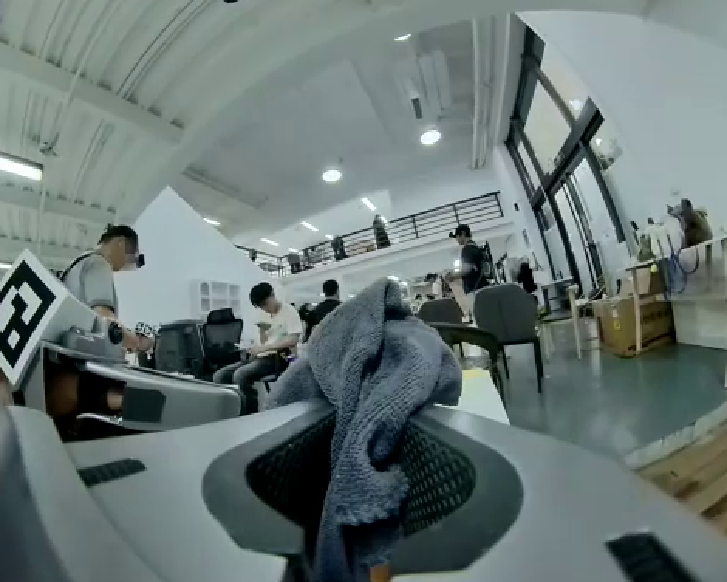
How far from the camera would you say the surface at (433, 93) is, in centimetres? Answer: About 395.4 centimetres.
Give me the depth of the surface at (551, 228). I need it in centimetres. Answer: About 378.8 centimetres.
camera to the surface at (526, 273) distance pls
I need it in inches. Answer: About 177.8 inches.
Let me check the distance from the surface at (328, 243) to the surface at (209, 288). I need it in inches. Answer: About 152.6 inches.
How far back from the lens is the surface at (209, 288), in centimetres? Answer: About 374.3 centimetres.
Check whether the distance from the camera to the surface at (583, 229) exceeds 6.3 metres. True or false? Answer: False.
